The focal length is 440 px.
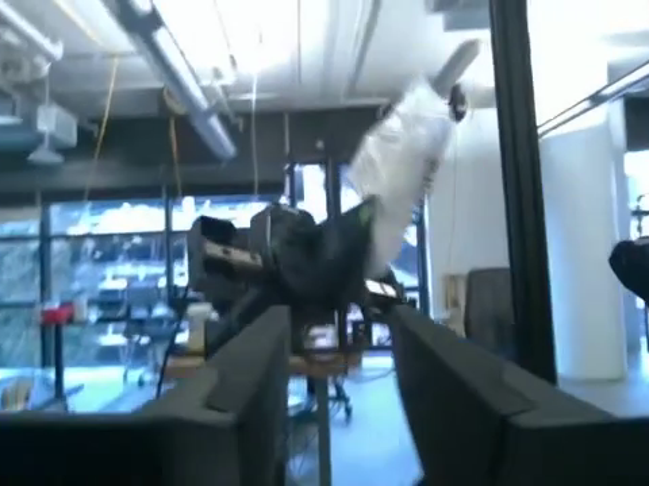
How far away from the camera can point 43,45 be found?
3.328 metres

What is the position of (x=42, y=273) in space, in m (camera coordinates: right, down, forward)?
(-2.865, 0.308, 4.303)

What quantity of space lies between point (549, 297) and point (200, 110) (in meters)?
3.073

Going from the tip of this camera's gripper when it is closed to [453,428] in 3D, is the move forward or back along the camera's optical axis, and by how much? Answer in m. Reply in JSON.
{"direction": "back", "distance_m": 0.037}

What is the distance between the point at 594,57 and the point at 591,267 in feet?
5.842

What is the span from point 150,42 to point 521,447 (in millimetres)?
2539

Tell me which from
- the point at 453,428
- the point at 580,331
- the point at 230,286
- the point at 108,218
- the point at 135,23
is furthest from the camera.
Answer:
the point at 108,218

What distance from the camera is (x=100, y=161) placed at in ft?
14.644

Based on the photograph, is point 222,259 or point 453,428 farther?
point 222,259

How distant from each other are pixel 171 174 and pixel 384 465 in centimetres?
338.5

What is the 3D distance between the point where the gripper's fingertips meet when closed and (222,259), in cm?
18.0

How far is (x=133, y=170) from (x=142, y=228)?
2.041 feet

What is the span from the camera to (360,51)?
3.708 m

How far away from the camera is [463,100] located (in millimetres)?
4120

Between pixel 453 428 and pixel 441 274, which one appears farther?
pixel 441 274

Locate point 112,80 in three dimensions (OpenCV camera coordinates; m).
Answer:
(-2.008, -1.545, 4.062)

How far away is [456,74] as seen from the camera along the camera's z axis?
13.000ft

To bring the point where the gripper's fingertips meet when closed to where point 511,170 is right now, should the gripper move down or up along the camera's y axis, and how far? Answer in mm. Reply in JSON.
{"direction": "up", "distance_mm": 108}

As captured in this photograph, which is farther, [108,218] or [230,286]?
[108,218]

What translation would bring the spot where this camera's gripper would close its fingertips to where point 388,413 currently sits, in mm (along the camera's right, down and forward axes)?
(513, 1371, 3455)

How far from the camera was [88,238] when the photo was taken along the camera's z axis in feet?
14.360

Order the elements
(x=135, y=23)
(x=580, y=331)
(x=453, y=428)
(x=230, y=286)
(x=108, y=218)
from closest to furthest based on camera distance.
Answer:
(x=453, y=428), (x=230, y=286), (x=135, y=23), (x=580, y=331), (x=108, y=218)

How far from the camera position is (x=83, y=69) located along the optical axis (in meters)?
3.815

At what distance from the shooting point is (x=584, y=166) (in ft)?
13.228

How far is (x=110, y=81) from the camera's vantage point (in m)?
4.048

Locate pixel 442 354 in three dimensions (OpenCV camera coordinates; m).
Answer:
(0.021, 0.020, 0.078)

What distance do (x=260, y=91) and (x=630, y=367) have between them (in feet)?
13.987
